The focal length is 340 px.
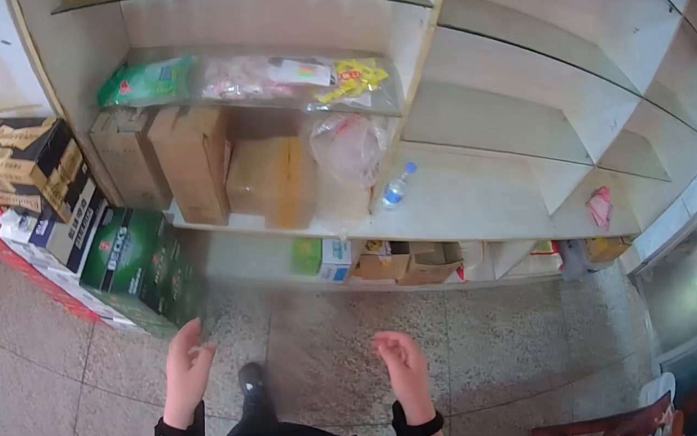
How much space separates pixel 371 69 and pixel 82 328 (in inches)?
62.71

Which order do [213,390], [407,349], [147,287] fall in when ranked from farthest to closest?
1. [213,390]
2. [147,287]
3. [407,349]

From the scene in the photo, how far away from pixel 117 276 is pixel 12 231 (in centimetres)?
32.4

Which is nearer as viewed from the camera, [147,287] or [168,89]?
[168,89]

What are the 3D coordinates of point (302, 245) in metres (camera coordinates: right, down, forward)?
(-0.181, 0.108, 1.315)

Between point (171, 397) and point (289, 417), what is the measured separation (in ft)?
3.345

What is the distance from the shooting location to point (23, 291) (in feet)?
3.678

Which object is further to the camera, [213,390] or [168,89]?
[213,390]

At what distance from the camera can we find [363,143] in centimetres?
88.3

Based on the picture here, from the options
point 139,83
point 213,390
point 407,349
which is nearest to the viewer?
point 407,349

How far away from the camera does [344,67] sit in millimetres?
761

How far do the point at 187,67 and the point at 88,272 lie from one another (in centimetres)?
61.7

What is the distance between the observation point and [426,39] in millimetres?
608

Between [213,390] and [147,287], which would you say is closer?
[147,287]

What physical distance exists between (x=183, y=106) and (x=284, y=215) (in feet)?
1.451

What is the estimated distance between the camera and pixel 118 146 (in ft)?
2.315

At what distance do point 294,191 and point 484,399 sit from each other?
131.6 cm

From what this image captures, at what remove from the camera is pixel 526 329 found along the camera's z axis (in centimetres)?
155.7

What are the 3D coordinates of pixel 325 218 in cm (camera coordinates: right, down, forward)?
(-6.9, 0.1, 99.3)

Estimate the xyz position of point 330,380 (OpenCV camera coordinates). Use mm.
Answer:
(-50, 690, 1310)

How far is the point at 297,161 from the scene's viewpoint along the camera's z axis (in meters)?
0.932

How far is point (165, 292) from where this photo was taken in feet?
2.919

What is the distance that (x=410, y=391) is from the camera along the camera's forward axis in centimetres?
39.8
